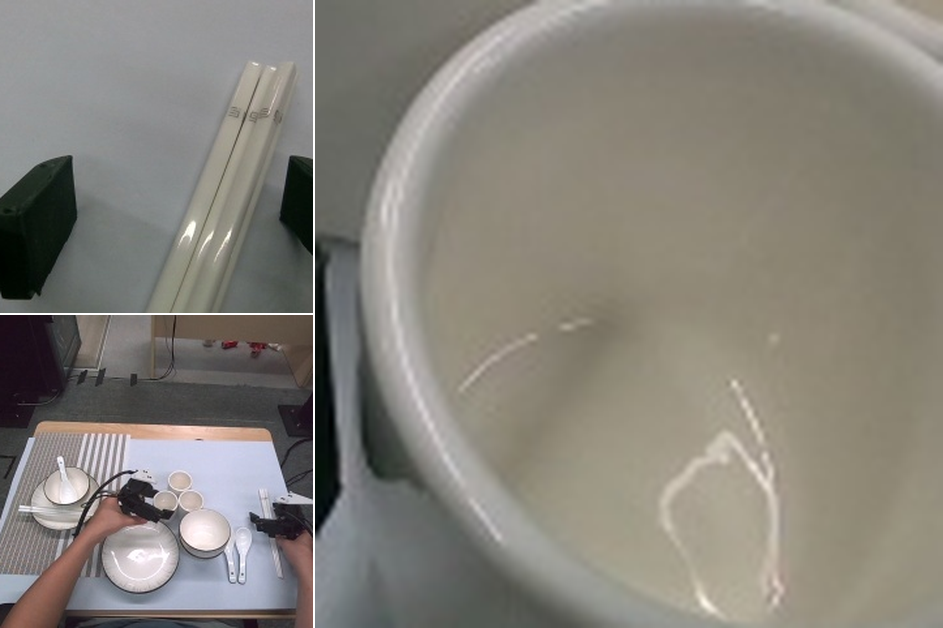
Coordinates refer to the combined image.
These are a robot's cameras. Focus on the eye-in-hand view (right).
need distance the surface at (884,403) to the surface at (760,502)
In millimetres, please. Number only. 31
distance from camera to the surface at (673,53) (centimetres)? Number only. 10.5
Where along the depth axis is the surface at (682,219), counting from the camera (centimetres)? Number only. 12.5
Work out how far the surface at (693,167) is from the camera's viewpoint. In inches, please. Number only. 4.6
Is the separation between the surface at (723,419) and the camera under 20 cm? yes
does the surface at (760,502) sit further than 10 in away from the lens no
